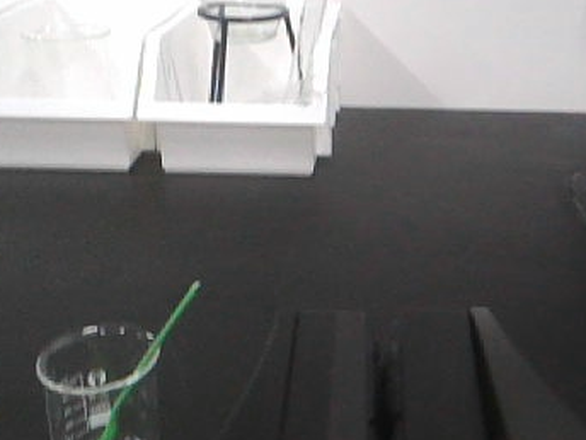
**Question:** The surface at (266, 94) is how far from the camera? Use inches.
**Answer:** roughly 29.4 inches

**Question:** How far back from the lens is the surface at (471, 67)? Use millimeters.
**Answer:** roughly 877 millimeters

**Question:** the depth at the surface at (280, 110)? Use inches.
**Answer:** roughly 26.8 inches

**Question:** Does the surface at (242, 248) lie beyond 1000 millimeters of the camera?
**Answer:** no

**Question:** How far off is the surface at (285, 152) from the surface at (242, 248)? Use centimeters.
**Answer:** roughly 13.6 centimeters

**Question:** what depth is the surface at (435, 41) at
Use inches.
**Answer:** roughly 34.3 inches

